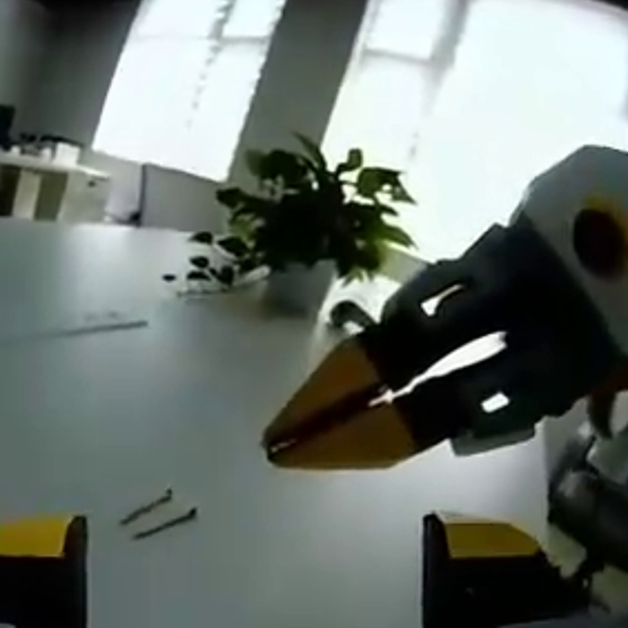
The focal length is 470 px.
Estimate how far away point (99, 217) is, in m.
3.258
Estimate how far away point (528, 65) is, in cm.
200.2
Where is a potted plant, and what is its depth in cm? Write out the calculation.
Pixel: (315, 223)
Edge pixels: (216, 197), (388, 250)
Apparent span = √((388 - 216)² + (250 - 197)²) = 180 px
Actual span ≈ 37.2 cm
Distance = focal length × actual span / apparent span = 470 × 37.2 / 180 = 97.1 cm
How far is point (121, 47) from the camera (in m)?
3.931
